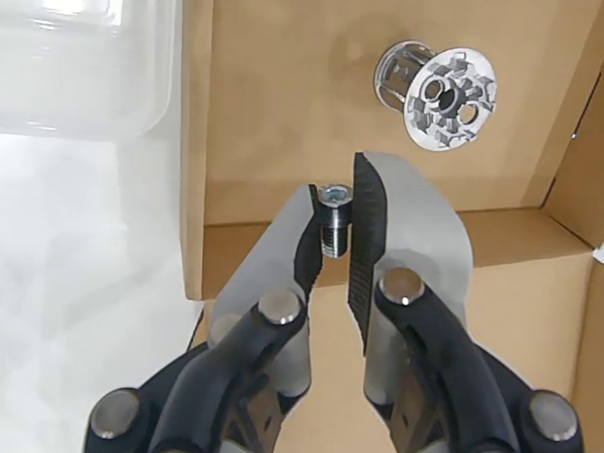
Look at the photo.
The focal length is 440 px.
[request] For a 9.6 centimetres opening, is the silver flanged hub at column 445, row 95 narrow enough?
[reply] yes
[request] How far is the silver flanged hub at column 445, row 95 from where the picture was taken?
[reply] approx. 24 centimetres
